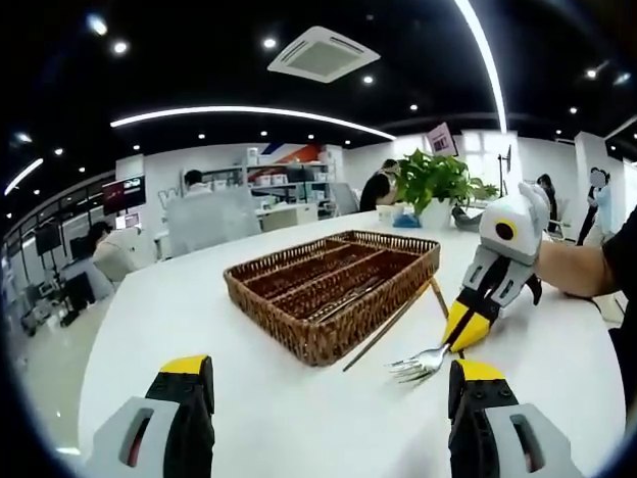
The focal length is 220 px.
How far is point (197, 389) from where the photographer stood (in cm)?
6.3

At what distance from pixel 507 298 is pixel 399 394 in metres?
0.15

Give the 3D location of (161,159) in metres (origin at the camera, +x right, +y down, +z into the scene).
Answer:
(-3.220, -1.683, 3.351)

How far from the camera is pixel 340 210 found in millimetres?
1845

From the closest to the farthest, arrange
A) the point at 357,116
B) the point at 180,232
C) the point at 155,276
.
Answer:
the point at 155,276 → the point at 180,232 → the point at 357,116

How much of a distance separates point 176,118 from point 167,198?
5.151 ft

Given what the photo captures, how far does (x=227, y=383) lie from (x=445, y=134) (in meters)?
2.21

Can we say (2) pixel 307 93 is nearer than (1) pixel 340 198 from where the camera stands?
No

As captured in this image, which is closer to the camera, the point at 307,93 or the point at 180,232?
the point at 180,232

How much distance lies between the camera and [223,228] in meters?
0.96

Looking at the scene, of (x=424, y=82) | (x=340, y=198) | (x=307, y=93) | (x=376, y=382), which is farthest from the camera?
(x=307, y=93)

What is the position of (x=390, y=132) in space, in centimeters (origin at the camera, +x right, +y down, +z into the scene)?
(168.4, -262.7, 458.7)

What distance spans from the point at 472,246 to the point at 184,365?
25.88 inches

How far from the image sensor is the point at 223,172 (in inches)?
157.81

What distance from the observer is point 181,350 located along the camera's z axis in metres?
0.20

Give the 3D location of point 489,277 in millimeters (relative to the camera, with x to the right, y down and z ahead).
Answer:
(193, 39, 186)

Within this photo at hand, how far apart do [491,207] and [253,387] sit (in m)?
0.29

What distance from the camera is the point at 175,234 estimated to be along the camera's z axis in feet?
2.73

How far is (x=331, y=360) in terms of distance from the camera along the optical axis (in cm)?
18.6

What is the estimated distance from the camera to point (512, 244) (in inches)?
6.21

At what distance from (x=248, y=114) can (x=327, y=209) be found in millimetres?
2459

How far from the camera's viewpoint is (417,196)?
72.0 centimetres

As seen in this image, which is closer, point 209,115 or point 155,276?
point 155,276
